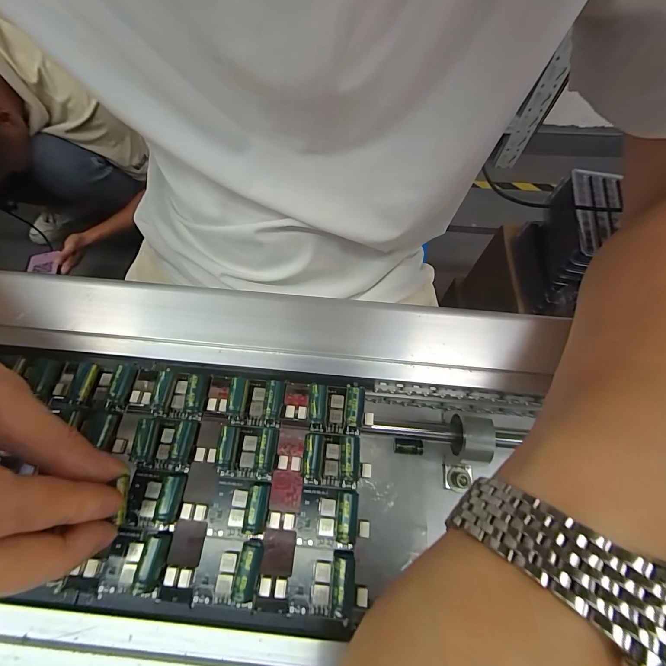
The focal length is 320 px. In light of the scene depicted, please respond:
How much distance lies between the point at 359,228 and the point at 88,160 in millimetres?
785

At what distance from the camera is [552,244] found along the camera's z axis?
521mm

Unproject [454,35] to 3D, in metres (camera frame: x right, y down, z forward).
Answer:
(0.071, -0.174, 0.190)

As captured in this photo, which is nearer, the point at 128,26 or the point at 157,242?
the point at 128,26

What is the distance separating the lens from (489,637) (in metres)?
0.072

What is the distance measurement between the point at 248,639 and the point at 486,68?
1.018ft

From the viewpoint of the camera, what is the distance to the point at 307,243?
12.49 inches

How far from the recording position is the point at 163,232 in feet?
1.208

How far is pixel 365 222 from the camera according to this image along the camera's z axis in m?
0.277

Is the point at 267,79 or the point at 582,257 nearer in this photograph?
the point at 267,79

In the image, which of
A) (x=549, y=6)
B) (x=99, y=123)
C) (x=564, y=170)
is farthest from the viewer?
(x=564, y=170)

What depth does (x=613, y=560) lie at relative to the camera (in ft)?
0.245

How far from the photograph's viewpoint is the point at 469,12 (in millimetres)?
181

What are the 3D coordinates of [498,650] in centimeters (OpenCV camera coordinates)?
(3.6, 6.9, 7.0)

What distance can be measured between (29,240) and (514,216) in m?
1.435

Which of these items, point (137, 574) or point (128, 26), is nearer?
point (137, 574)

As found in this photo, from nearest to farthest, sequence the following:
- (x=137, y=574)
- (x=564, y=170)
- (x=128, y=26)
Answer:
(x=137, y=574) < (x=128, y=26) < (x=564, y=170)

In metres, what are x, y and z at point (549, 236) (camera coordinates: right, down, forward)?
(0.356, -0.158, 0.533)

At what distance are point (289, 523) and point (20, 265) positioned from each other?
1365 mm

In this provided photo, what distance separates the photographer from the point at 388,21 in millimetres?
178

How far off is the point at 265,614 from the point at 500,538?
0.387ft

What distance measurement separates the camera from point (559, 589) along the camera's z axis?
0.244 ft

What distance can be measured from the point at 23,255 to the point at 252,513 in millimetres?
1388
